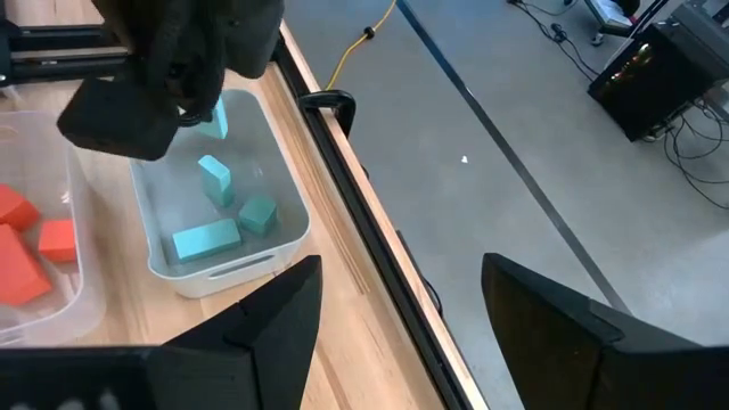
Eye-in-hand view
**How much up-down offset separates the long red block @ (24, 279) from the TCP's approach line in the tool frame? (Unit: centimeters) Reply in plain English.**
The vertical component of the long red block @ (24, 279)'s offset from the gripper axis, in the wrist image, is 10.8 centimetres down.

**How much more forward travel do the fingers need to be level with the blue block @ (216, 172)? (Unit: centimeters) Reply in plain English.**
Projected onto the approach axis, the distance from the fingertips to the blue block @ (216, 172) comes to 25.8 centimetres.

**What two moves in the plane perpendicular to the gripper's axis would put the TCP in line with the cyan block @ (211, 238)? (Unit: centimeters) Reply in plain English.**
The sideways and vertical offset from the gripper's axis to the cyan block @ (211, 238) is 17.6 centimetres left and 10.8 centimetres down.

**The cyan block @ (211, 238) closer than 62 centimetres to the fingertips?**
yes

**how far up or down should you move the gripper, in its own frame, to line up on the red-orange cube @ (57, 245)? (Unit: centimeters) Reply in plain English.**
The TCP, moving up or down in the tool frame to center on the red-orange cube @ (57, 245), needs to go 8.9 centimetres down.

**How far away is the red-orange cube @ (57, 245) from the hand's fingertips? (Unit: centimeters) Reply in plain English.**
Distance from the fingertips to the red-orange cube @ (57, 245): 35.7 centimetres.

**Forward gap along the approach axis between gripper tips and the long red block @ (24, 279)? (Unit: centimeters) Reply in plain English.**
The long red block @ (24, 279) lies ahead of the gripper tips, along the gripper axis, by 16.5 centimetres.

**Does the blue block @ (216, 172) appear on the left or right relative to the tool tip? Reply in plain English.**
In this image, the blue block @ (216, 172) sits on the gripper's left.

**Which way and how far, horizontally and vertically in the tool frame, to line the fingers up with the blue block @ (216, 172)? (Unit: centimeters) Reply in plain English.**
The sideways and vertical offset from the gripper's axis to the blue block @ (216, 172) is 16.5 centimetres left and 4.2 centimetres down.

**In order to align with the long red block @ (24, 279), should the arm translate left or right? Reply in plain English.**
In the photo, the long red block @ (24, 279) is found to the left of the gripper.

